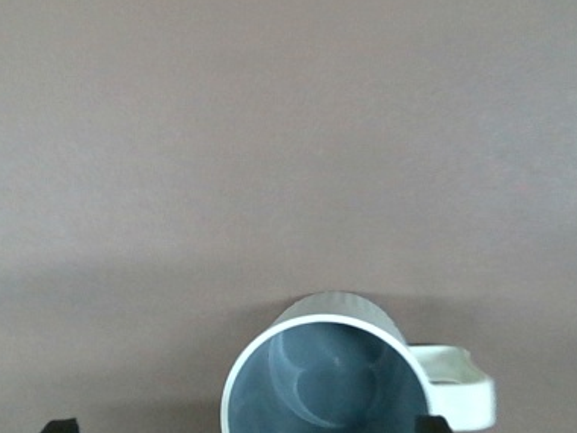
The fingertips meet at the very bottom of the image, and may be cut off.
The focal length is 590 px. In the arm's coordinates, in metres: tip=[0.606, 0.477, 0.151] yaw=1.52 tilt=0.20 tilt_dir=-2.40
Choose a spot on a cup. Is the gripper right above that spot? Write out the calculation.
Cup: at (322, 423)
Going straight down, the gripper lands at: (301, 340)
Gap right in the image: about 0.010 m
Gap up in the image: about -0.040 m
Image right, in the arm's axes = (cos(yaw), sin(yaw)) = (cos(1.52), sin(1.52)) = (0.051, 0.999)
Image up, in the arm's axes = (-sin(yaw), cos(yaw)) = (-0.999, 0.051)
Move = gap right * image right + gap up * image up = 0.010 * (0.051, 0.999) + (-0.040) * (-0.999, 0.051) = (0.040, 0.008) m
Goal = tip + move = (0.606, 0.477) + (0.040, 0.008) = (0.646, 0.485) m
Length of the move = sqrt(0.040^2 + 0.008^2) = 0.041 m
Lined up (within 0.02 m)? 0.041 >= 0.02, so no
